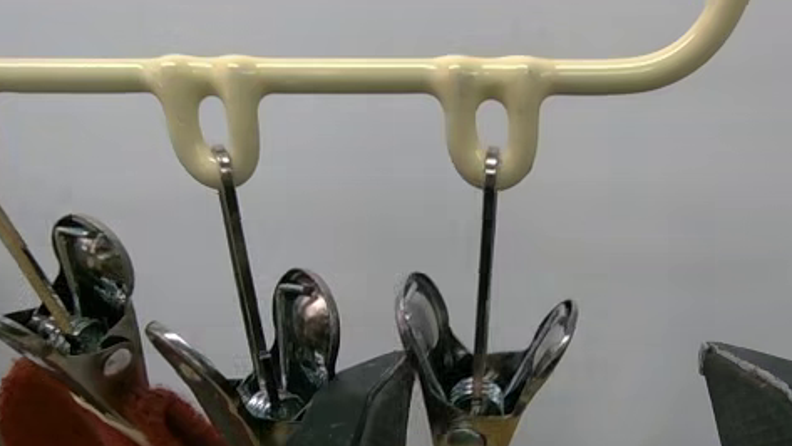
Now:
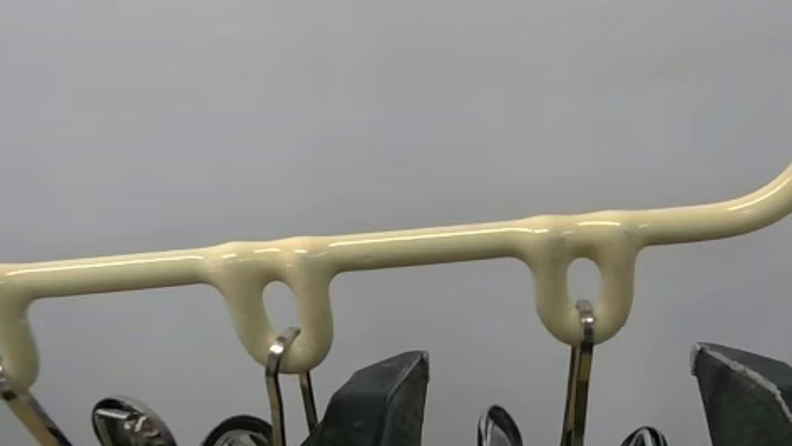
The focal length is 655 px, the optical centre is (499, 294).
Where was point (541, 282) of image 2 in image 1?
moved
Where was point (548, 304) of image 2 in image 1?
moved
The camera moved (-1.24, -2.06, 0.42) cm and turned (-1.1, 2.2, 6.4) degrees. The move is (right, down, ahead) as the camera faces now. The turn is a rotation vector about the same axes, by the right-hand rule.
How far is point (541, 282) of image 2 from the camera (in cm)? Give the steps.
Match in image 1: it moved, so can't triangulate
Depth by eye ≈ 11.8 cm
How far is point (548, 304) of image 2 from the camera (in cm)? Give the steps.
Match in image 1: it moved, so can't triangulate
Depth by eye ≈ 11.6 cm
